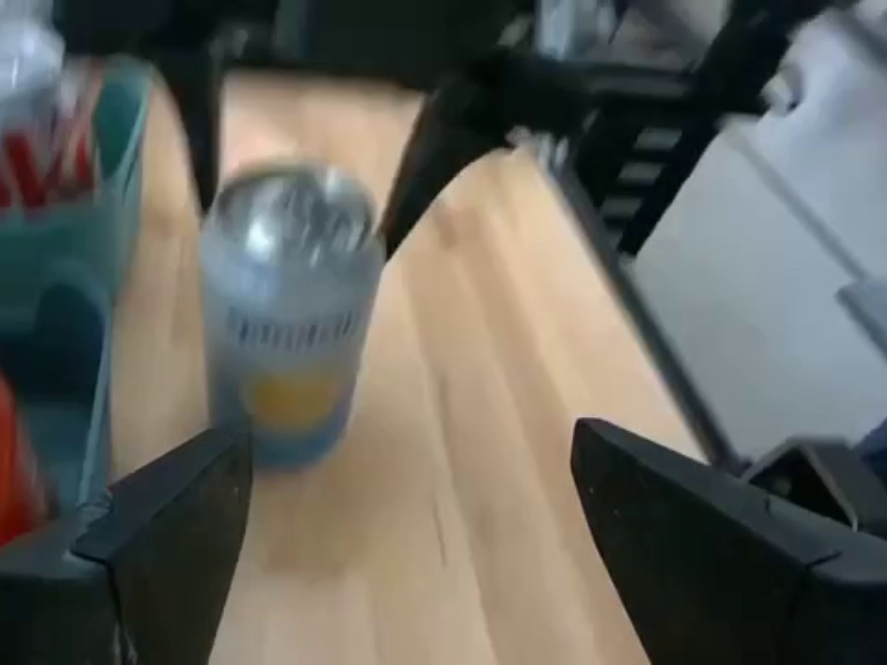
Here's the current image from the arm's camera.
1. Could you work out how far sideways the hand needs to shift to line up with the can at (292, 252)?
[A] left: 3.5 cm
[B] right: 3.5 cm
[A] left: 3.5 cm
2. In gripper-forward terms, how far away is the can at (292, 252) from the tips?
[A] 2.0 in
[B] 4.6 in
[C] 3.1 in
[B] 4.6 in
